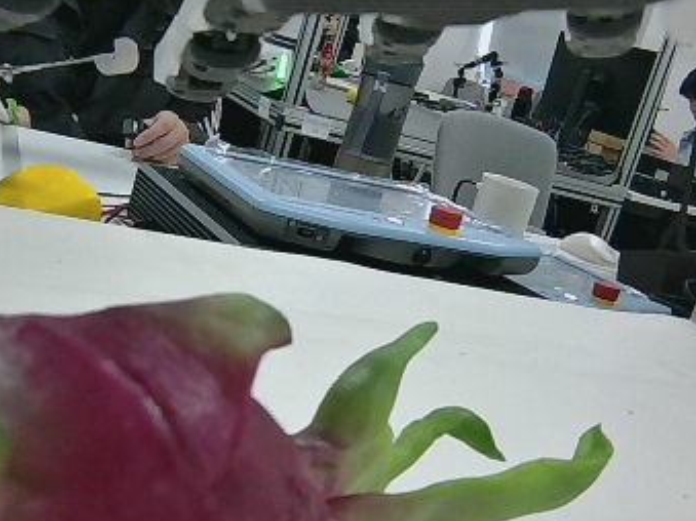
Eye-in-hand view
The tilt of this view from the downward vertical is 76 degrees.
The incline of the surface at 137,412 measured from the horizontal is 22 degrees.
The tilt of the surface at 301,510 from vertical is 45 degrees.
